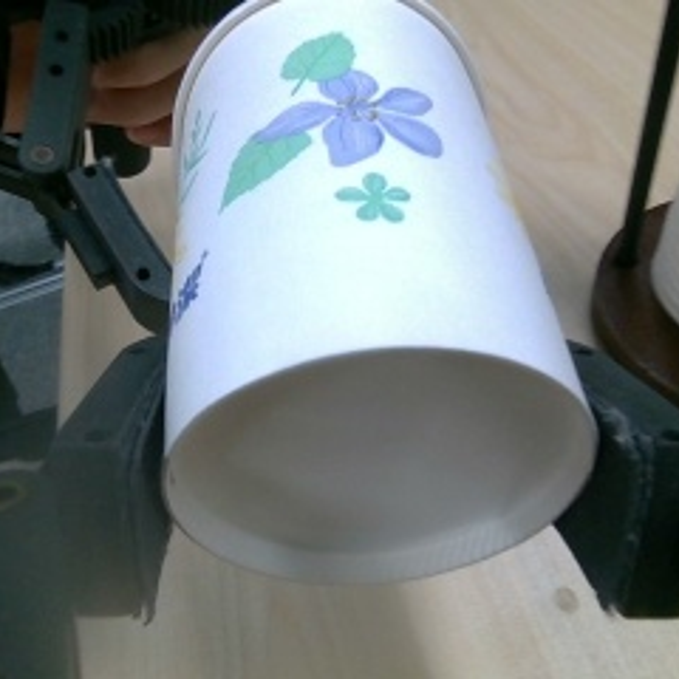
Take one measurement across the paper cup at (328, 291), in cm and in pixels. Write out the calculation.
True span ≈ 4.3 cm
Edges: (176, 291), (544, 291)
Apparent span = 544 - 176 = 368 px
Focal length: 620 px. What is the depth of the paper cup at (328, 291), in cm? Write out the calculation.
Depth = focal length · true span / apparent span = 620 · 4.3 / 368 = 7.2 cm
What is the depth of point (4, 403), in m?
0.494
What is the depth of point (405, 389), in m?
0.063
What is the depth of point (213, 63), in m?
0.091
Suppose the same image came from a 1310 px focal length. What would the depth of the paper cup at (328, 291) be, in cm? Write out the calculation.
Depth = focal length · true span / apparent span = 1310 · 4.3 / 368 = 15.3 cm
